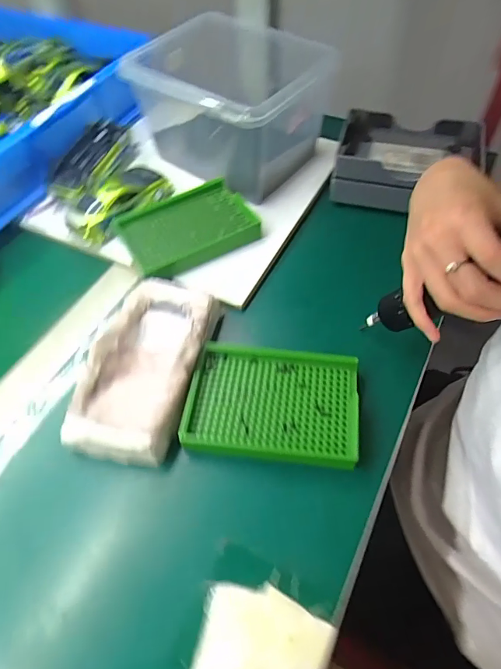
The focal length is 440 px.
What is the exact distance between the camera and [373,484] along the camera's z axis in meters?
0.334

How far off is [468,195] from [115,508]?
14.17 inches

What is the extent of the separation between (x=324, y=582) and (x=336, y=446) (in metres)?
0.094

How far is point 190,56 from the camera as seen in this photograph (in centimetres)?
51.4

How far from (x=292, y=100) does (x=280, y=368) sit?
10.19 inches

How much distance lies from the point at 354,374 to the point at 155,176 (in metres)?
0.335

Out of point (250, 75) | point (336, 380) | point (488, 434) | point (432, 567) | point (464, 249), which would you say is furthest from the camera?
point (250, 75)

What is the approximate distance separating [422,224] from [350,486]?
201 mm

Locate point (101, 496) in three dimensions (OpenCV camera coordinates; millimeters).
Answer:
(-126, 137, 371)

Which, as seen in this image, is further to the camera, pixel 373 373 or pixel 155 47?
pixel 155 47

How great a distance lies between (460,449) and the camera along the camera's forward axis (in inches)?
15.48

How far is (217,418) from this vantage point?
35.8 centimetres

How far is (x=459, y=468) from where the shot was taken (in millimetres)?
398

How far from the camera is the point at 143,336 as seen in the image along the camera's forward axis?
40.1 cm

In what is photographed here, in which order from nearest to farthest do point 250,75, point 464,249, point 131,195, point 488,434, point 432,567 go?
point 464,249 → point 488,434 → point 432,567 → point 131,195 → point 250,75

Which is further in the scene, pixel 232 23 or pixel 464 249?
pixel 232 23

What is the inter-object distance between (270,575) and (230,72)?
0.543m

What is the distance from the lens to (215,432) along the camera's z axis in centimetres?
35.1

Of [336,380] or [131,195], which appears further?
[131,195]

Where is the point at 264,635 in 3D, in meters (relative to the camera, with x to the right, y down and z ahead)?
(0.009, 0.193, 0.279)

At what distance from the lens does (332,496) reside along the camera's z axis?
334mm

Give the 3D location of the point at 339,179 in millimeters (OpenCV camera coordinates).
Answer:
(99, -172, 484)

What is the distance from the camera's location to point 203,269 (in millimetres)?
454
